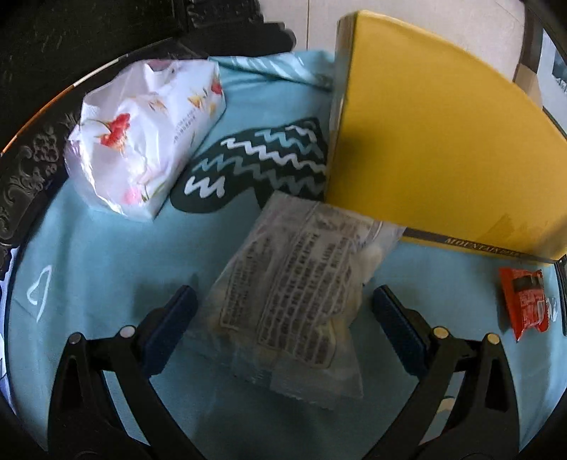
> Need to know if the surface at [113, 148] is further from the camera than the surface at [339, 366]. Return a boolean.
True
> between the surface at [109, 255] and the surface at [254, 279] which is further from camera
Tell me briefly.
That's the surface at [109, 255].
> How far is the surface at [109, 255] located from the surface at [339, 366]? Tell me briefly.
Approximately 16.4 cm.
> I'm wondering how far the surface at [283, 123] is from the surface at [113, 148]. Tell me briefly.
It's about 16.6 cm.
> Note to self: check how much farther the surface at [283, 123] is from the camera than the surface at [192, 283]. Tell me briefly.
9.3 cm farther.
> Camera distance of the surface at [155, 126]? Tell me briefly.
It's roughly 13.5 cm from the lens.
